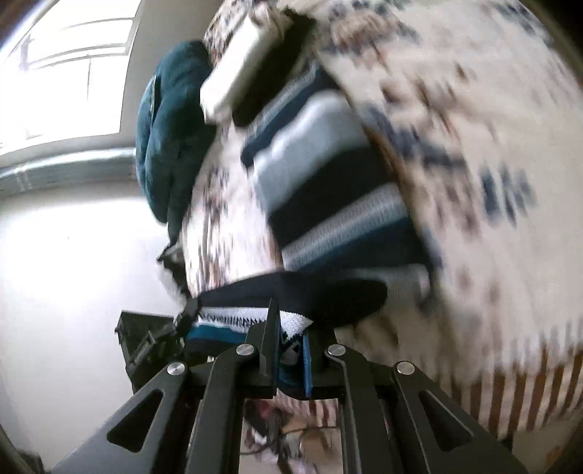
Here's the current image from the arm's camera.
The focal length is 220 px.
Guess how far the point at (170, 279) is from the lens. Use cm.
199 centimetres.

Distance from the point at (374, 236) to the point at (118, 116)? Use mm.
2062 millimetres.

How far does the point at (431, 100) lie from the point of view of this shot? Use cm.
16 centimetres.

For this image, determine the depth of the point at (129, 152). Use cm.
154 centimetres.

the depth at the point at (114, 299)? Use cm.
157 centimetres.

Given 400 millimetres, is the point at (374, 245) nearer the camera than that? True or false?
True.

